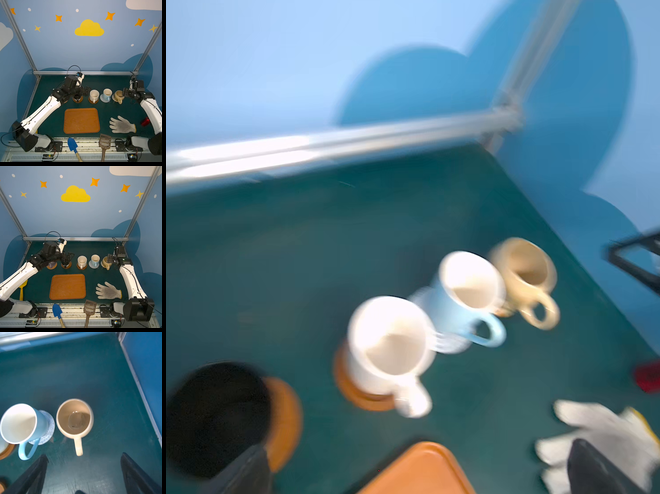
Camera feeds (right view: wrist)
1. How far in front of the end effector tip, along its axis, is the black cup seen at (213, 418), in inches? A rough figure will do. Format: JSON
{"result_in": 6}
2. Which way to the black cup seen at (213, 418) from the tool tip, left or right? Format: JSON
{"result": "left"}
